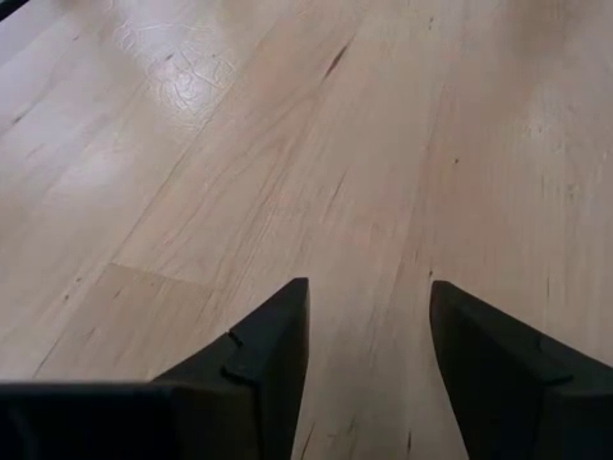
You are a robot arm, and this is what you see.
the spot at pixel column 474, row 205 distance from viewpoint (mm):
132
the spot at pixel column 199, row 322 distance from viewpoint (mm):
124
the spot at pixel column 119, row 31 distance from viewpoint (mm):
239
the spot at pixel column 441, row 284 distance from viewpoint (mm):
101
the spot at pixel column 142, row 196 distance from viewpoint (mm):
159
